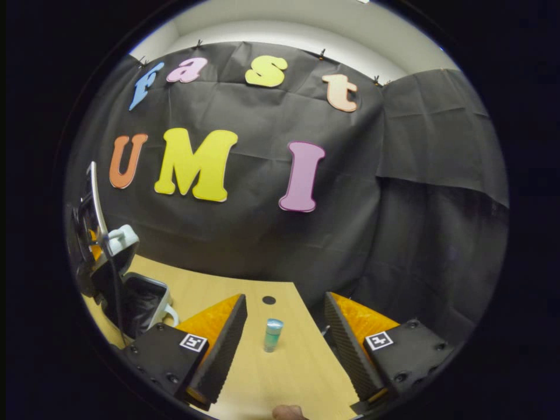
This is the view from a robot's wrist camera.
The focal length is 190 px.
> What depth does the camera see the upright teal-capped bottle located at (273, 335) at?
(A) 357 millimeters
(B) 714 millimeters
A
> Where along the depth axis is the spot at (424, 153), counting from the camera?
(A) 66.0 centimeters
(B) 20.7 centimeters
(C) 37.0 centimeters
A
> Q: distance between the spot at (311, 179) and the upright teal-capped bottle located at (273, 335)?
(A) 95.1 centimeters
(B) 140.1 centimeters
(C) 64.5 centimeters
C
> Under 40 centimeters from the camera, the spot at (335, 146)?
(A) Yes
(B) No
B
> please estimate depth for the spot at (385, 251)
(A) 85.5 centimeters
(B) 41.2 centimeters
A
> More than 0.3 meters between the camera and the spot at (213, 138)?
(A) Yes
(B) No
A
